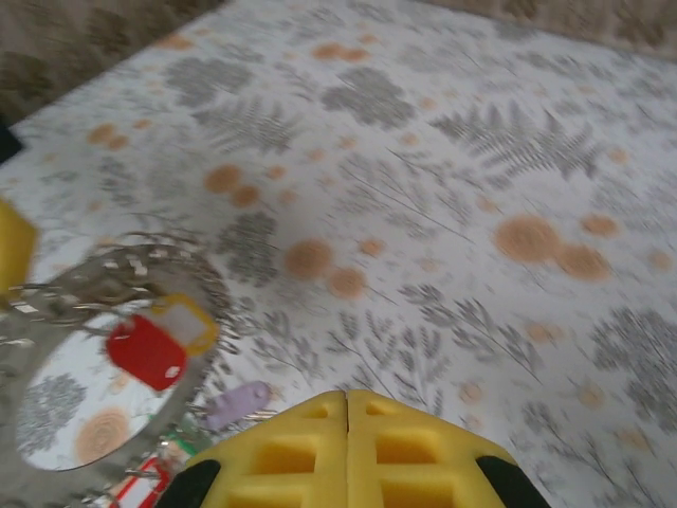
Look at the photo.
Locate a pale lilac tag and estimate the distance from the camera (millimeters). Return JSON.
Answer: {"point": [238, 402], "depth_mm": 282}
Find the yellow tag. Give the pixel, then the depth in millimeters. Return JSON.
Answer: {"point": [188, 319], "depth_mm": 198}
Would you mind estimating how wide the red tag at (146,352) is? Use millimeters. Return JSON.
Answer: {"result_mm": 23}
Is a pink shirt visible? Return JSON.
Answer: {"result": false}
